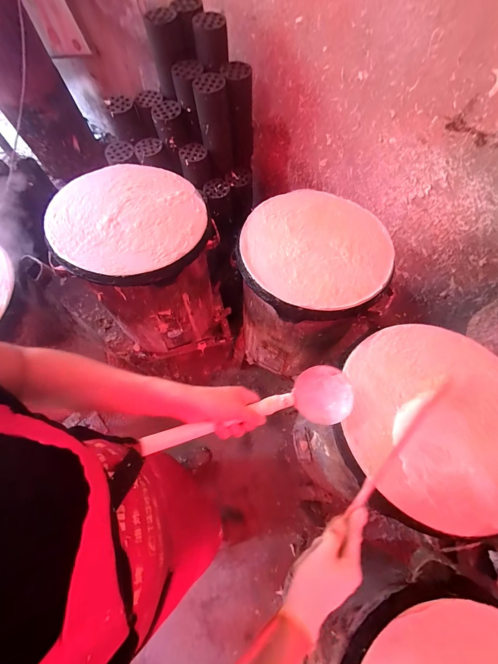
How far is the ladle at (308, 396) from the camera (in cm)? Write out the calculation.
Opposite edges: (139, 439), (353, 404)
Actual size ~ 31.3 cm
Apparent size = sqrt((353 - 139)**2 + (439 - 404)**2) = 217 px
Focal length ~ 280 px
Depth = focal length * actual size / apparent size = 280 * 31.3 / 217 = 40.4 cm
